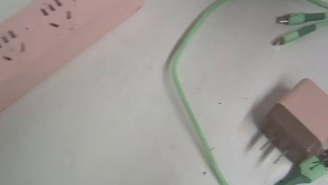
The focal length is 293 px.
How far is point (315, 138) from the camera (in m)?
0.204
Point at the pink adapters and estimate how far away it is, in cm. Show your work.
Pixel: (304, 118)
Edges: (278, 149), (327, 95)
Size in the image = sqrt((327 - 278)^2 + (149 - 95)^2) = 73 px
Physical size: about 5.2 cm
Depth = focal length * physical size / size in the image = 293 * 5.2 / 73 = 20.9 cm
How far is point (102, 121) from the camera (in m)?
0.234
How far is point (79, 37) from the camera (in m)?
0.236
